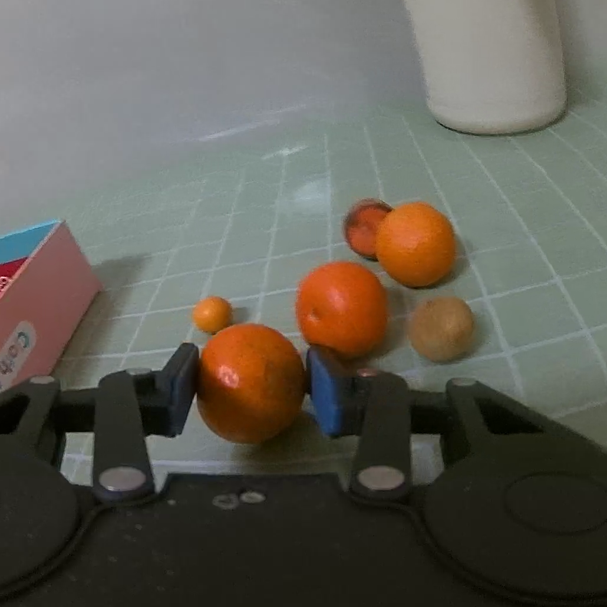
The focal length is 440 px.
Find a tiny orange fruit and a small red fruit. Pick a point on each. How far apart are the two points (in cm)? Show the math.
Tiny orange fruit: pixel (211, 312), depth ≈ 21.3 cm
Small red fruit: pixel (363, 222), depth ≈ 21.5 cm
Difference in the image plane ≈ 8.8 cm
Depth difference = 21.5 − 21.3 = 0.2 cm
Total distance = √(difference in the image plane² + depth difference²) = √(8.8² + 0.2²) = 8.8 cm
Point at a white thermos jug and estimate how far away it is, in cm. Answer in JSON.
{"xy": [478, 9], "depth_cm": 24.4}
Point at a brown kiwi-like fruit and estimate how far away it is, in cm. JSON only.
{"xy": [441, 329], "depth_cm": 14.6}
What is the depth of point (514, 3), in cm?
23.1
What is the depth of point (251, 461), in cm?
15.0
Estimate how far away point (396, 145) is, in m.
0.337
